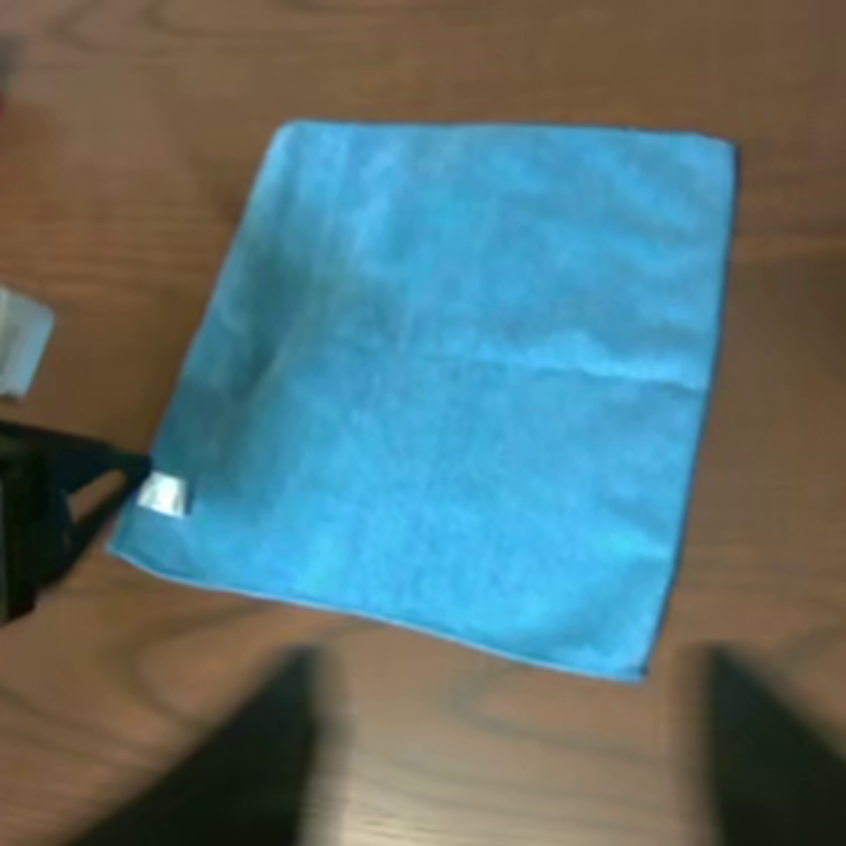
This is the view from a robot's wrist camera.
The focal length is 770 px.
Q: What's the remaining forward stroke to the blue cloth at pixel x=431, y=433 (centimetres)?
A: 29.7
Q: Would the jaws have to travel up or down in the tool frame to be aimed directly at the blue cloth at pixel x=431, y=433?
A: down
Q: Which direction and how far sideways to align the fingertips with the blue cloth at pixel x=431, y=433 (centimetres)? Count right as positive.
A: -3.9
